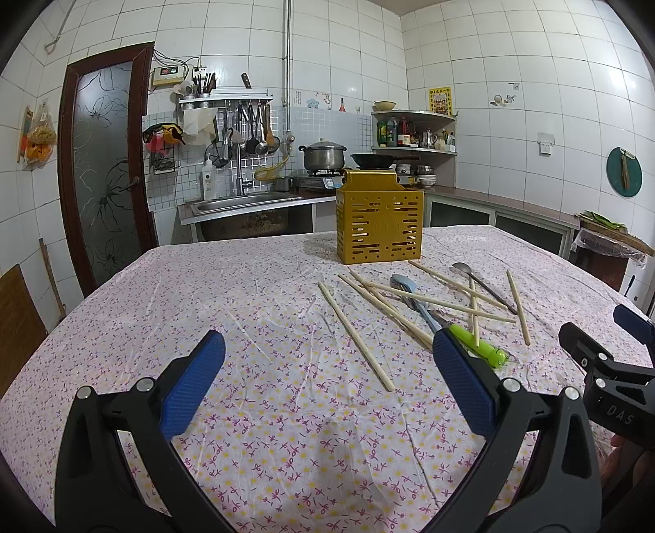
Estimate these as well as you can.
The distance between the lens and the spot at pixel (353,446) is 13.9 cm.
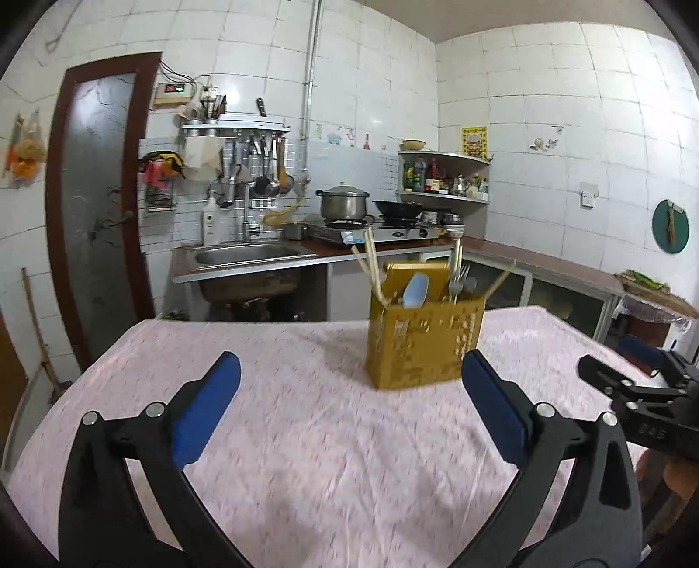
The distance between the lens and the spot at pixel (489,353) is 42.9 cm.
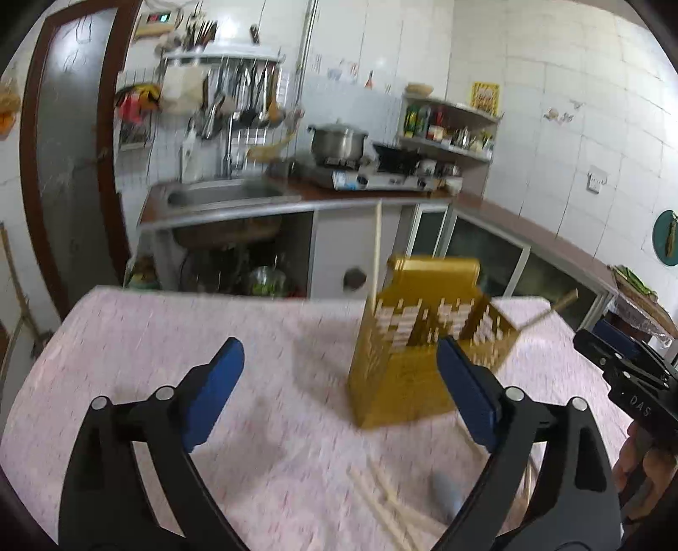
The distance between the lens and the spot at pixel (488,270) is 130.3 cm.
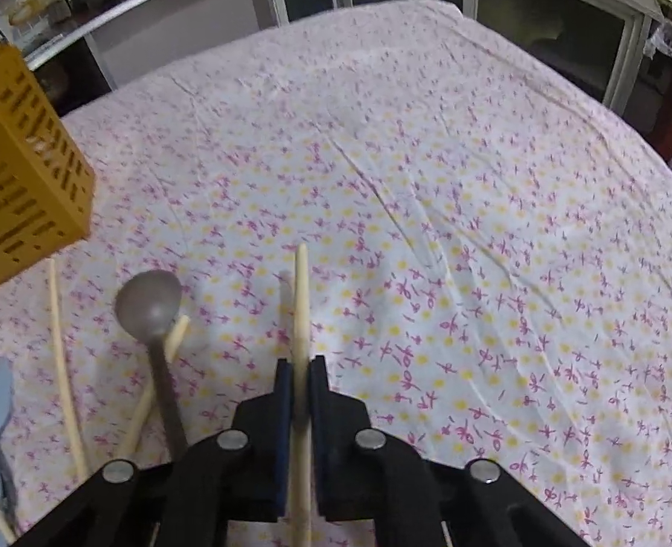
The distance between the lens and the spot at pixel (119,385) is 14.5 cm.
